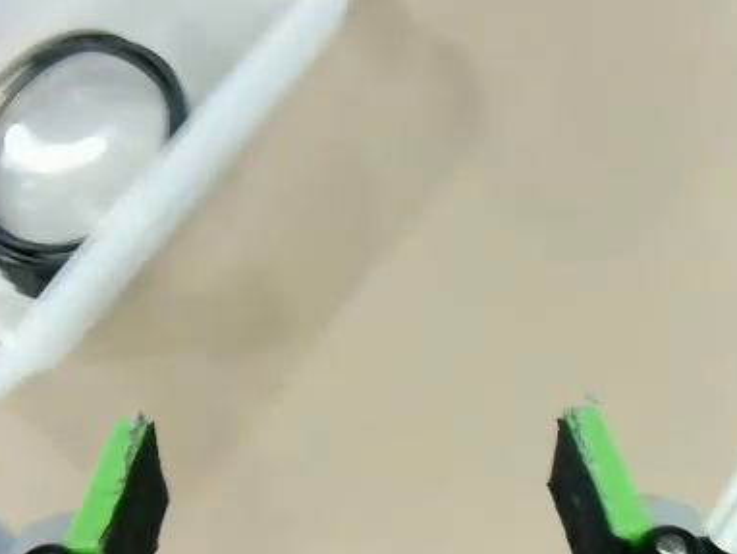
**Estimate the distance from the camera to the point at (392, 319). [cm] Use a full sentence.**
From the lens, the point at (392, 319) is about 39.8 cm away.

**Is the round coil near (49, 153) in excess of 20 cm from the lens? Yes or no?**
yes

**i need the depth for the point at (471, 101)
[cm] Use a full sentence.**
Relative to the camera, the point at (471, 101) sits at a depth of 42.0 cm.

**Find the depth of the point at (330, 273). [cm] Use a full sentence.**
The depth of the point at (330, 273) is 40.0 cm.

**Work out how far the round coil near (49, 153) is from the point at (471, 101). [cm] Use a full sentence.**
distance from the round coil near (49, 153) to the point at (471, 101) is roughly 26.2 cm

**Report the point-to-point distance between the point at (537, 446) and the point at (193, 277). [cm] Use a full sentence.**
The point at (537, 446) and the point at (193, 277) sit about 22.2 cm from each other.

